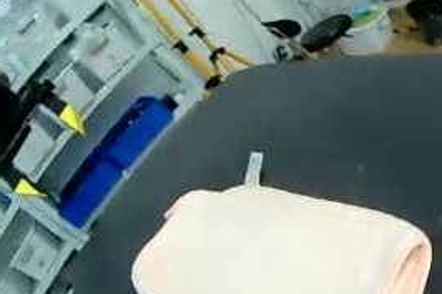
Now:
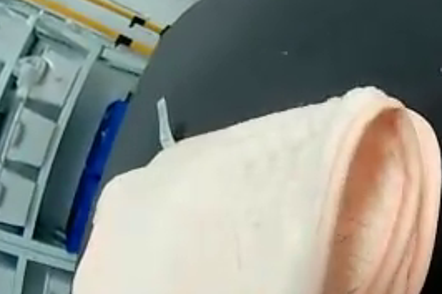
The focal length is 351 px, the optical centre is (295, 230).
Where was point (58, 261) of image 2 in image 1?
[47, 220]
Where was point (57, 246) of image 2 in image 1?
[50, 206]
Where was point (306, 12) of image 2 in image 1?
[380, 147]
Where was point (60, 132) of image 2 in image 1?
[94, 105]
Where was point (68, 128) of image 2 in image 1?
[101, 105]
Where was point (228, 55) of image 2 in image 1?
[313, 142]
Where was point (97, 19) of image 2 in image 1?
[164, 15]
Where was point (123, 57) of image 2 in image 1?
[175, 61]
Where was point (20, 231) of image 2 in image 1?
[23, 179]
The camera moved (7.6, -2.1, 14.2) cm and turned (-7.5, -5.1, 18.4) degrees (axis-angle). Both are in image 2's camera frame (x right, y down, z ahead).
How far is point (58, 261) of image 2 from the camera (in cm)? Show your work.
Same point in image 1: (47, 220)
Lens distortion: too large to triangulate
Depth ≈ 168.2 cm
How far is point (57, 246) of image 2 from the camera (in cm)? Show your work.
Same point in image 1: (50, 206)
Lens distortion: too large to triangulate
Depth ≈ 169.0 cm
